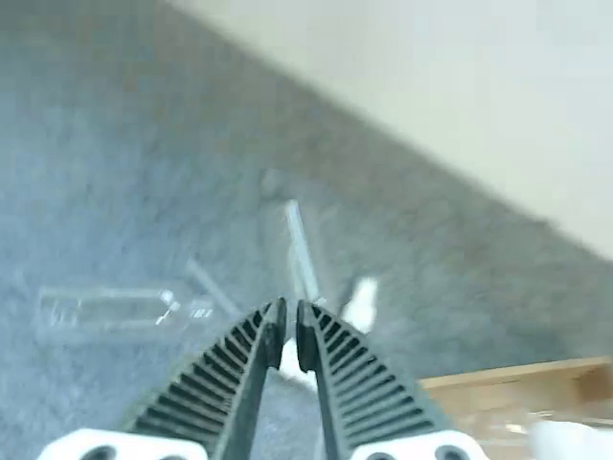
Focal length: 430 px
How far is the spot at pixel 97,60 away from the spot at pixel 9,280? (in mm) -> approx. 228 millimetres
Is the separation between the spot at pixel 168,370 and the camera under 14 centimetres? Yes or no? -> no
